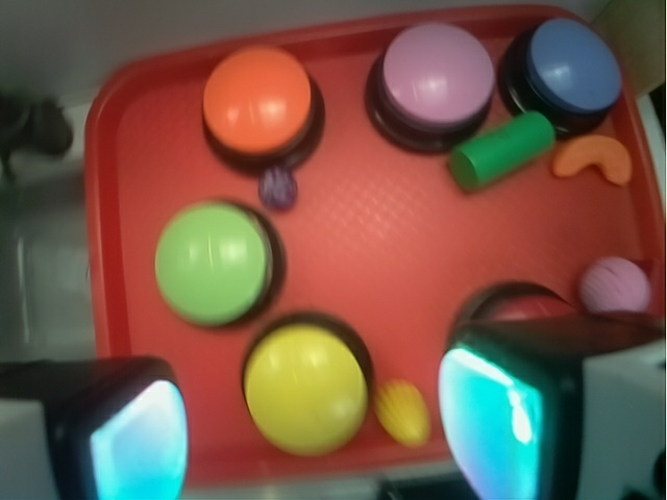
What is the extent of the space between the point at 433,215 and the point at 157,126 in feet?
0.70

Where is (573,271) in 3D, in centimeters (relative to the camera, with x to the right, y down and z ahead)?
(17.7, 1.1, 22.6)

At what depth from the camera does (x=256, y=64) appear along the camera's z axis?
0.22m

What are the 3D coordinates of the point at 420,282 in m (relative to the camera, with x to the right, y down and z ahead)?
(0.070, 0.019, 0.232)

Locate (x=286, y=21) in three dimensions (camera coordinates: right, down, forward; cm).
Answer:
(-2.1, -16.3, 23.1)

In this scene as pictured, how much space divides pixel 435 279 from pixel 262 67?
0.18 metres

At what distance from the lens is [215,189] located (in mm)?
246

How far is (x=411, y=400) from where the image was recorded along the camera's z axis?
201 millimetres

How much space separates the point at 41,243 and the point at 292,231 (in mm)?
196

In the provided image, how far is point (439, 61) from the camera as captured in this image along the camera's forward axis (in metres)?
0.21

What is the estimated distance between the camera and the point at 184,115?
254 mm

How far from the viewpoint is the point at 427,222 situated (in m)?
0.24

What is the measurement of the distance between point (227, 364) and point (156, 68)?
0.713 feet

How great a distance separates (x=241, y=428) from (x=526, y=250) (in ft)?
0.75

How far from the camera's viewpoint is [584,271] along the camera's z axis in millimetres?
226

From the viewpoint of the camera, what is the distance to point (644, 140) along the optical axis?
0.711 ft

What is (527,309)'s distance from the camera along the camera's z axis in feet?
0.63

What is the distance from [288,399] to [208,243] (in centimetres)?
9.9
